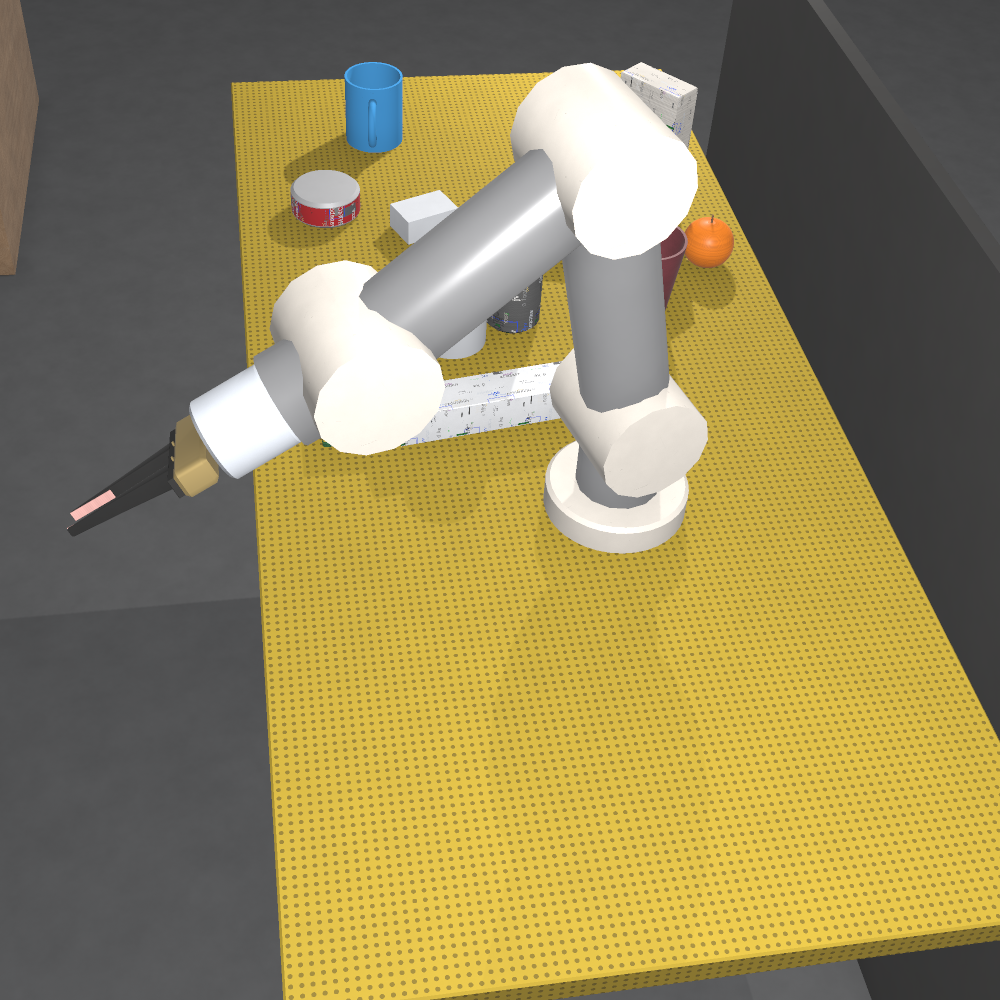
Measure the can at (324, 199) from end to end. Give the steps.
Real size ≈ 8.2 cm
Endpoints: (291, 199), (359, 199)
Size in the image = 359 - 291 = 68 px
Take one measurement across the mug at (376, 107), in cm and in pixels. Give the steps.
Real size ≈ 7.4 cm
Endpoints: (345, 107), (402, 107)
Size in the image = 402 - 345 = 57 px
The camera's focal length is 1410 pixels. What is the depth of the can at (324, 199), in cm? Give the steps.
Depth = focal length · real size / size in the image = 1410 · 8.2 / 68 = 170.0 cm
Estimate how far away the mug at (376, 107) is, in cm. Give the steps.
Depth = focal length · real size / size in the image = 1410 · 7.4 / 57 = 183.1 cm
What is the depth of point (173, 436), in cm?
116.9
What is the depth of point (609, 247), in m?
1.096
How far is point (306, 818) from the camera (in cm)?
113.1
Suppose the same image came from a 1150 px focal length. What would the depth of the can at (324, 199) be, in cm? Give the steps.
Depth = focal length · real size / size in the image = 1150 · 8.2 / 68 = 138.7 cm
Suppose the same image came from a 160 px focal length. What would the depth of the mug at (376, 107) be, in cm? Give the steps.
Depth = focal length · real size / size in the image = 160 · 7.4 / 57 = 20.8 cm
